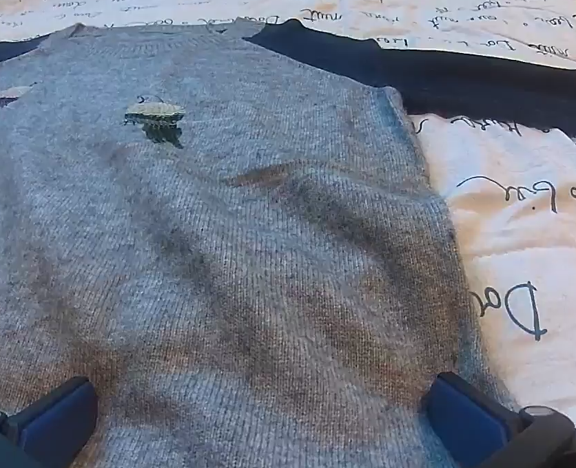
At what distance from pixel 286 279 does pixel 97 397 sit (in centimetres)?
7.2

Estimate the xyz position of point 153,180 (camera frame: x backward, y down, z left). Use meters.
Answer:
(-0.224, -0.024, 0.059)

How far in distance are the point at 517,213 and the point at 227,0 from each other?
444 mm

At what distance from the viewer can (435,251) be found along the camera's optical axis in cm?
18.1

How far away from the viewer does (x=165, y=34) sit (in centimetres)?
43.6

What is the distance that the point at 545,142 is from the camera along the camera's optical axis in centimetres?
26.1

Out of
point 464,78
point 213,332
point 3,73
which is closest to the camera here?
point 213,332

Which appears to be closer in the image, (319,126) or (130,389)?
(130,389)

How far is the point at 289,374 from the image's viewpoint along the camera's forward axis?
0.140 metres

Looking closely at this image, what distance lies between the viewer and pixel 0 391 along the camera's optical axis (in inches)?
5.06

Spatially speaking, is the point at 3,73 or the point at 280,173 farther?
the point at 3,73

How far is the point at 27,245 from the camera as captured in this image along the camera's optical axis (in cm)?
18.5

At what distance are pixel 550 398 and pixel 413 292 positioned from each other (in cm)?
5.7

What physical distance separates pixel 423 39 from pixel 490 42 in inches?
2.73

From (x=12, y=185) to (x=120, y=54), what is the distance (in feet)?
0.664

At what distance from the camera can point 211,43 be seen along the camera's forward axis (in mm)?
401

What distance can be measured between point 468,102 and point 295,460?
0.251 metres

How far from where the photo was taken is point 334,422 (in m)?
0.127

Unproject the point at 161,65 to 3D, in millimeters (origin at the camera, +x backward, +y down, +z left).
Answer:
(-354, -123, 91)

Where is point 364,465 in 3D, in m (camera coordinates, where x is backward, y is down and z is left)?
(-0.117, 0.057, -0.019)

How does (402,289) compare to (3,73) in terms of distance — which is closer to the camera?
(402,289)

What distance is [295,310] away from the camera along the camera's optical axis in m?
0.160

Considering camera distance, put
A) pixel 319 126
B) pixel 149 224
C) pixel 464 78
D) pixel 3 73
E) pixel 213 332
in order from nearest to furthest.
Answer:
pixel 213 332 → pixel 149 224 → pixel 319 126 → pixel 464 78 → pixel 3 73
